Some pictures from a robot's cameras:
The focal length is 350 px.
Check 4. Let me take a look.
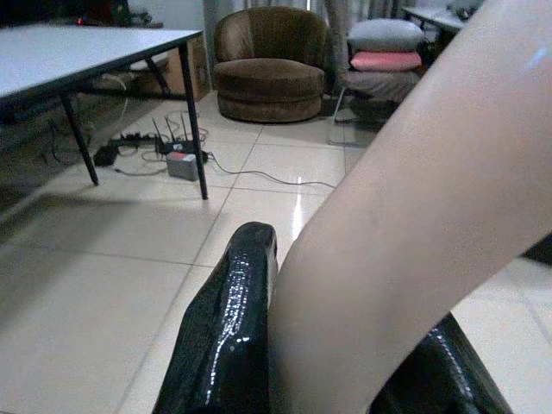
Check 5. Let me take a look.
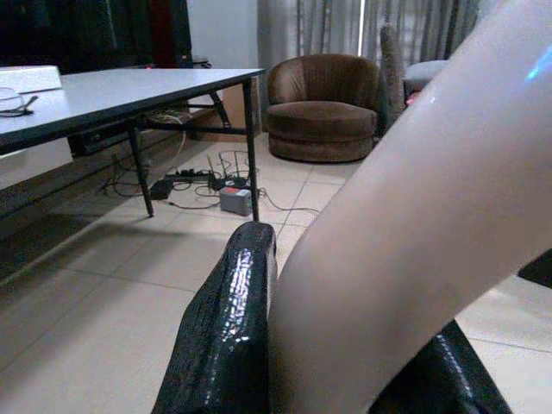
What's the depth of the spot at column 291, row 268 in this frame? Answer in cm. It's about 6.5 cm away.
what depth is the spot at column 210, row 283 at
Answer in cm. Somewhere near 7.1 cm.
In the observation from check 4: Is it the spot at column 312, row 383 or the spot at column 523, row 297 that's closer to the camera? The spot at column 312, row 383, by the look of it.
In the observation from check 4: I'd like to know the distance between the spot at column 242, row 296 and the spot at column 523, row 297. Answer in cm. I get 122.1 cm.
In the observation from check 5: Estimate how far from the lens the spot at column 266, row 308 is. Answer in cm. Approximately 6.4 cm.
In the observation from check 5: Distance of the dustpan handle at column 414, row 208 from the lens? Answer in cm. Roughly 5.6 cm from the viewpoint.
